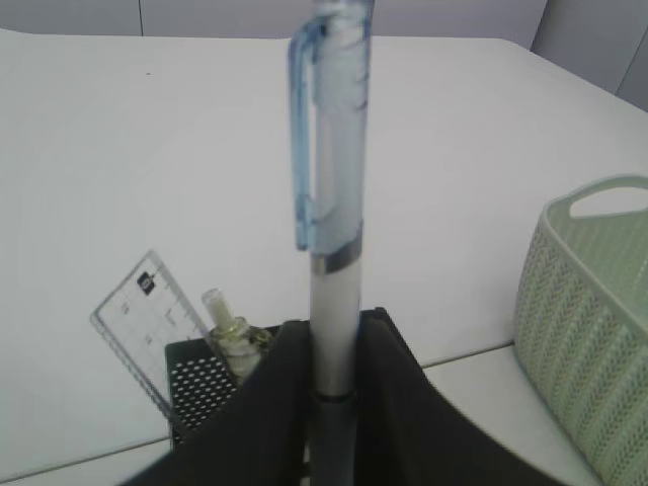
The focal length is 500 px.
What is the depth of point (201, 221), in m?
0.36
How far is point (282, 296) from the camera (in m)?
0.31
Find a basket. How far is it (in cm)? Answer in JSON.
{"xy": [596, 305], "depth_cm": 21.8}
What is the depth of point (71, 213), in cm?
34.9
